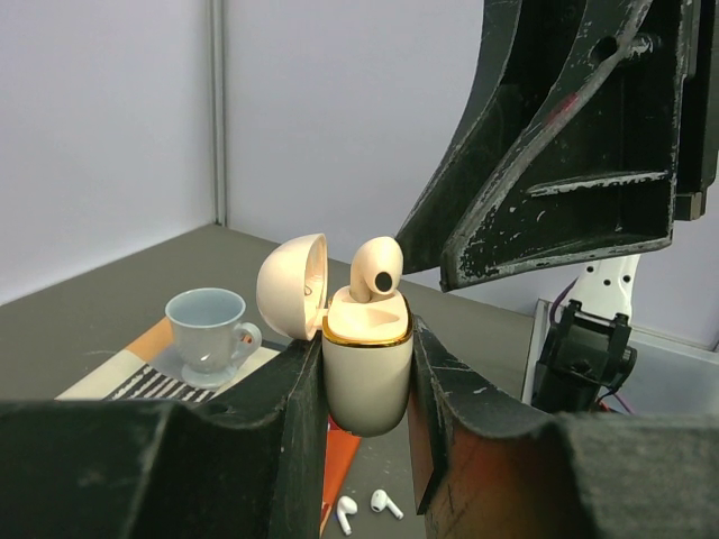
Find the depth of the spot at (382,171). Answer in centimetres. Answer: 84.2 centimetres, roughly.
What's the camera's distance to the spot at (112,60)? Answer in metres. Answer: Roughly 0.704 metres.
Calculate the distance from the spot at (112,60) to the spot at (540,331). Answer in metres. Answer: Close to 0.824 metres.
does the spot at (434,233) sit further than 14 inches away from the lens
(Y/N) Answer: N
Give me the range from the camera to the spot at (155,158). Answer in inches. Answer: Roughly 32.8 inches from the viewpoint.
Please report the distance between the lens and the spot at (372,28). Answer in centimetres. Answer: Depth: 76.1 centimetres.
